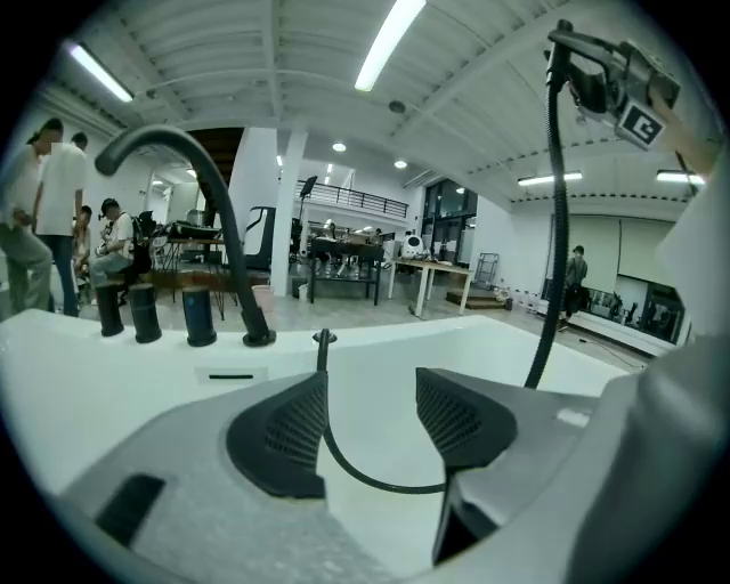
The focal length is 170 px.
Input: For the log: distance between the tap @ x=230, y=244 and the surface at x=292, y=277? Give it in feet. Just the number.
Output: 7.8
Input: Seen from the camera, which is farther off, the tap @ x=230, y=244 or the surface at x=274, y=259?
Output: surface at x=274, y=259
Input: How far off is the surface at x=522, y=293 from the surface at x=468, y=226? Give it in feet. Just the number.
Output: 10.5
